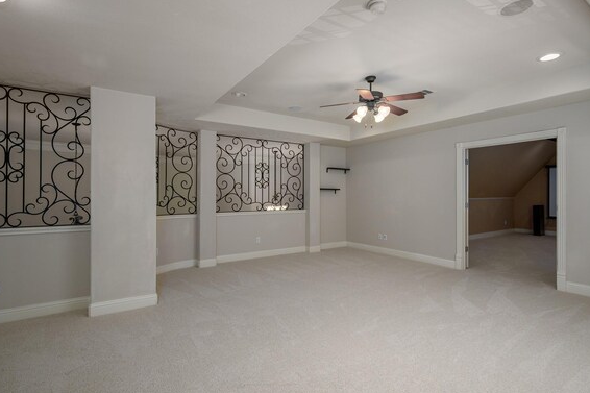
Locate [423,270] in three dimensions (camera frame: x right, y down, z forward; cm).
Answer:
(208, 119, 516)

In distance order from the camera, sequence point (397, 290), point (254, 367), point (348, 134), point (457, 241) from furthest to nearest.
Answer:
point (348, 134), point (457, 241), point (397, 290), point (254, 367)

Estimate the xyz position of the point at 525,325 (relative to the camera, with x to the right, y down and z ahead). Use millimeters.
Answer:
(2195, 1227, 3078)

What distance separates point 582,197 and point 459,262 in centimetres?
187

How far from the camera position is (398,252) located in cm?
616

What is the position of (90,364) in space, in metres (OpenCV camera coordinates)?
(-1.56, 1.27, 2.37)

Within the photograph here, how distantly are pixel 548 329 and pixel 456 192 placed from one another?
2647mm

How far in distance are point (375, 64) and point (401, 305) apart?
2.68m

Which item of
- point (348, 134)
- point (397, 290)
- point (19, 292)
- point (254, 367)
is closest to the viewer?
point (254, 367)

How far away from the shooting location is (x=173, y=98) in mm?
3625

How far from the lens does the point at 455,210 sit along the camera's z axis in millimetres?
5293

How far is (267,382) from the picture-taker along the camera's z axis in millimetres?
2181

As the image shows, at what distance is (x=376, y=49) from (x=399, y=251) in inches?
165

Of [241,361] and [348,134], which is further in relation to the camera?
[348,134]

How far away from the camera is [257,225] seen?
241 inches

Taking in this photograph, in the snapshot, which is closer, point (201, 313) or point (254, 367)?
point (254, 367)

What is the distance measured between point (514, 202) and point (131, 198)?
10.5 metres

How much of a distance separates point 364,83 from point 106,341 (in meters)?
3.84

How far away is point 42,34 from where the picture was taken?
2.17 m

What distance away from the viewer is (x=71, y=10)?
189 cm

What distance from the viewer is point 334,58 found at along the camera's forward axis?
3.19 meters

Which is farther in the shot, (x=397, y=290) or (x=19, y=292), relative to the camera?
(x=397, y=290)

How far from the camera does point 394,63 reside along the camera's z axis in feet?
10.9
